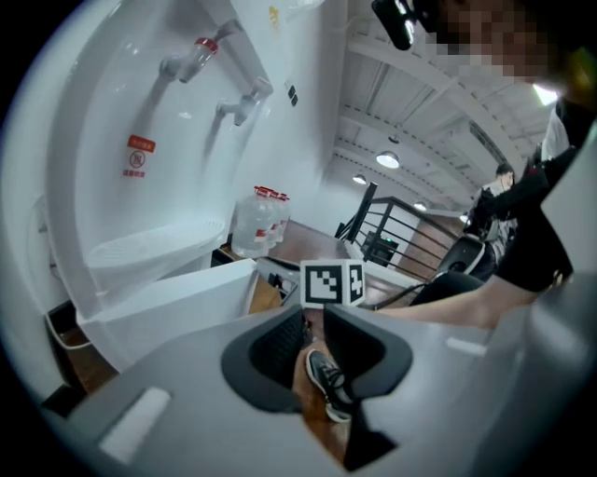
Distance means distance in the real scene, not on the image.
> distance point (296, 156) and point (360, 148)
Approx. 3.79 m
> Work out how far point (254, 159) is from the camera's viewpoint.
Approx. 0.92 m
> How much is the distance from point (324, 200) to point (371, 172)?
Approx. 2.29 m
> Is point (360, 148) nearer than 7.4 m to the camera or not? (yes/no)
Yes
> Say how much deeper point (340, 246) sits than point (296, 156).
Approx. 0.65 m
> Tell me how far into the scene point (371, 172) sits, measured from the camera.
Approx. 5.05 m
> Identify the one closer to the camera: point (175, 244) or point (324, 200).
Point (175, 244)
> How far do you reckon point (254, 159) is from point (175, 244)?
Approx. 0.99 m
